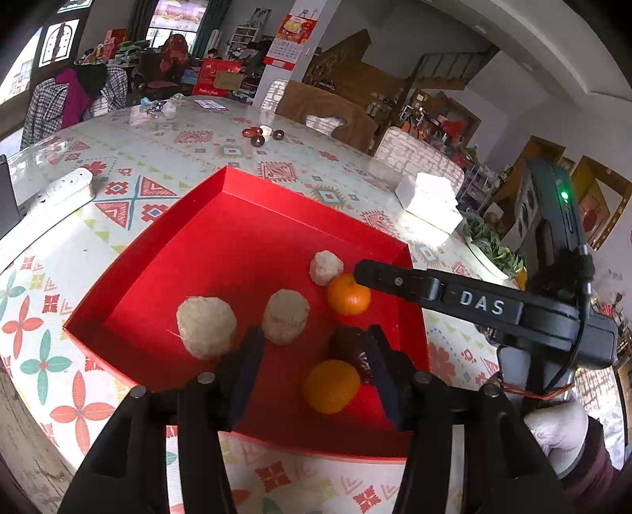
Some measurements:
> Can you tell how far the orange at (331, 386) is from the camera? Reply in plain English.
It's roughly 12.6 centimetres from the lens.
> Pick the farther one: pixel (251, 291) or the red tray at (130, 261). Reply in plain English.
That's pixel (251, 291).
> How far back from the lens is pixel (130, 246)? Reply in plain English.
Around 13.2 centimetres.
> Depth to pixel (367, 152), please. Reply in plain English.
Approximately 90.3 centimetres.
